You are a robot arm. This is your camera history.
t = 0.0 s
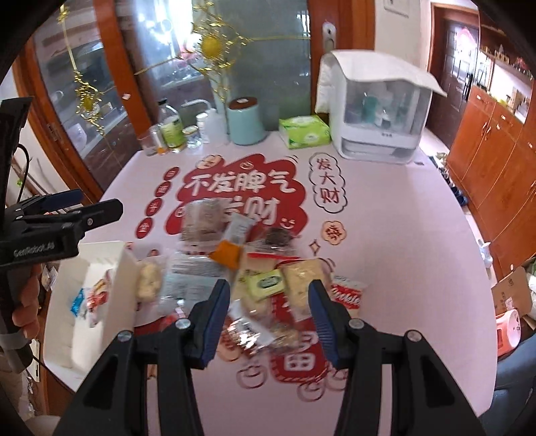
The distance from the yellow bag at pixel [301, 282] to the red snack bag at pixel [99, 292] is 15.4 in.
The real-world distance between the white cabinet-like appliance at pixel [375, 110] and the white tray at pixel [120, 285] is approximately 26.2 in.
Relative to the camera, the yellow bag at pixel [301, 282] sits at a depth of 11.9 in.
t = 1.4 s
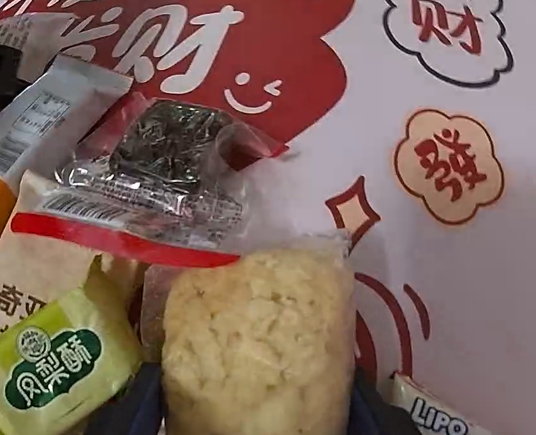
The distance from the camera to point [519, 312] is 4.9 in.
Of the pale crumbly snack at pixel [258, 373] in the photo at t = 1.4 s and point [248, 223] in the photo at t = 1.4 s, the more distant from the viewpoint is point [248, 223] in the photo at t = 1.4 s.
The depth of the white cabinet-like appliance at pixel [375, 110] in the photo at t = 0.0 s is 15.5 in.
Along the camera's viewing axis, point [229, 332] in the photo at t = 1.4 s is 3.9 in out.
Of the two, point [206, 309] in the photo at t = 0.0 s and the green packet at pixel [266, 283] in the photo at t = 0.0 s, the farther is the green packet at pixel [266, 283] in the photo at t = 0.0 s.
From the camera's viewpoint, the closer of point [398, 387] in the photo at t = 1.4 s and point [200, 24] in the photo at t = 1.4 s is point [398, 387] in the photo at t = 1.4 s.
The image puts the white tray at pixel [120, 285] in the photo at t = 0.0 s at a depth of 11.2 in.
